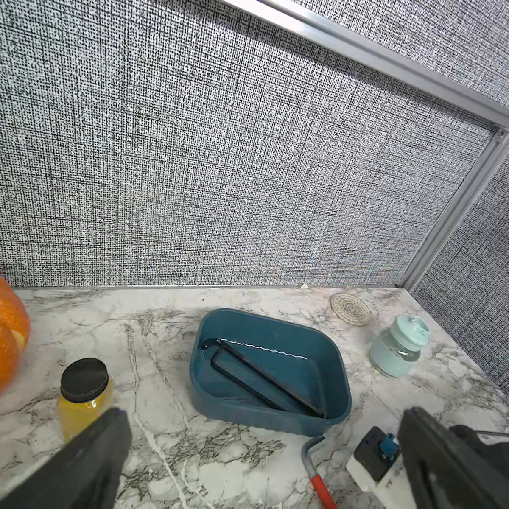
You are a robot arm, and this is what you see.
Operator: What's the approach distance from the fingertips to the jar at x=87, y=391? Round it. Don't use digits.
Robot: fourteen centimetres
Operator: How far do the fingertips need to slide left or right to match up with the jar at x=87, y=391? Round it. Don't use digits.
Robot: left by seventeen centimetres
